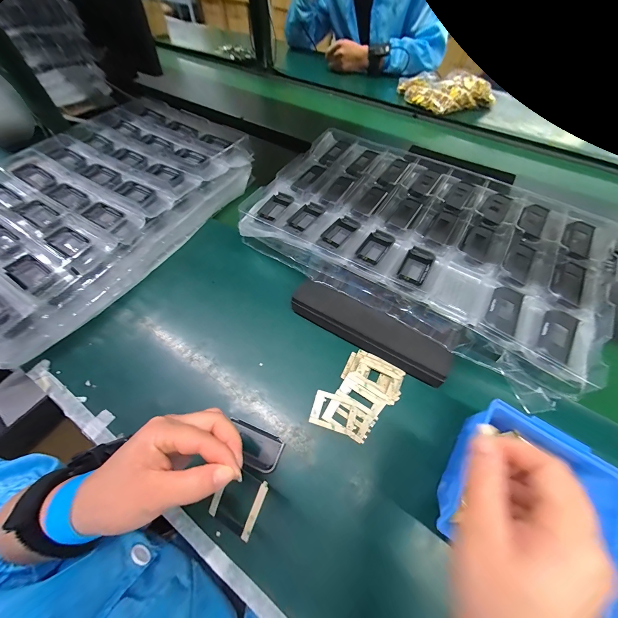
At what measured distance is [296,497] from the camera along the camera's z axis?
0.295 metres

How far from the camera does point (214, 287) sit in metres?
0.430

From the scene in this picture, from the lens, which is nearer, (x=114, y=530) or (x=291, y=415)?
(x=114, y=530)

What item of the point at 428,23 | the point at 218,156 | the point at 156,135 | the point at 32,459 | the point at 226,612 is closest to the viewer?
the point at 32,459

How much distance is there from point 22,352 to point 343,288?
42.5cm

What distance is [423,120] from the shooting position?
2.516 ft

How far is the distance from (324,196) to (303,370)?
28.9 cm

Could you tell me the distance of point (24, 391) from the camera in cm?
73.6

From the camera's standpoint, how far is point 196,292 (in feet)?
1.404

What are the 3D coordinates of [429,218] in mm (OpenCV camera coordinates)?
(188, -142, 412)

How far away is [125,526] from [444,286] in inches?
15.30

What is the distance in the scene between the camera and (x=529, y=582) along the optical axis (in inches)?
4.85

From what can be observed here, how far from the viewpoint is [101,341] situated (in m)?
0.392

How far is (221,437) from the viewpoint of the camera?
0.732ft

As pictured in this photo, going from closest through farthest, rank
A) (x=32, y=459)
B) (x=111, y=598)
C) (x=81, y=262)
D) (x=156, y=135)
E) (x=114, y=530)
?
1. (x=114, y=530)
2. (x=111, y=598)
3. (x=32, y=459)
4. (x=81, y=262)
5. (x=156, y=135)

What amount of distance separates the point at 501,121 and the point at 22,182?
110.1 cm

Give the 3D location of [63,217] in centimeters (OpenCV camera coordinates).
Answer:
(-36.3, -13.5, 39.0)

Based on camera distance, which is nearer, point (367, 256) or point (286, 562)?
point (286, 562)

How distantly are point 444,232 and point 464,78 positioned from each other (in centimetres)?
72.0

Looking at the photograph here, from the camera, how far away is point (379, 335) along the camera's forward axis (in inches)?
13.77

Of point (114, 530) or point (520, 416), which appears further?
point (520, 416)

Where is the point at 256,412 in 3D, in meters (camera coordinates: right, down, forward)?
(-0.064, 0.128, 0.325)

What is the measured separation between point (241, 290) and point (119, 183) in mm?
276
